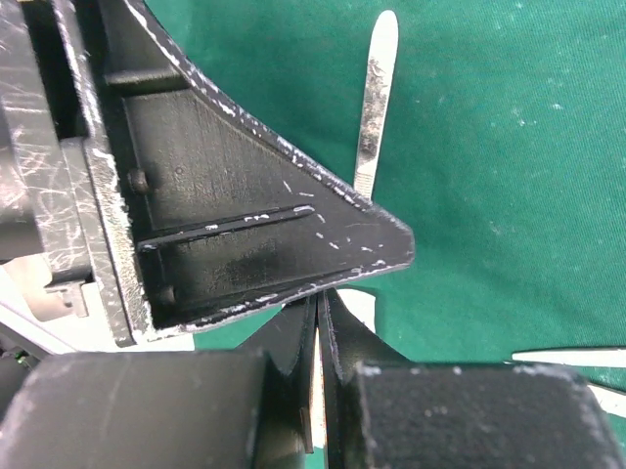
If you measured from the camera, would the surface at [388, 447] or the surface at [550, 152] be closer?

the surface at [388, 447]

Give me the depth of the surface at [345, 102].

about 6.8 inches

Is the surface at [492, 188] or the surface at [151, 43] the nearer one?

the surface at [151, 43]

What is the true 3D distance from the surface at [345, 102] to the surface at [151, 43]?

about 4.0 inches

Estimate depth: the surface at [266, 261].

about 4.3 inches

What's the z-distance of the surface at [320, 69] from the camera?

about 6.8 inches

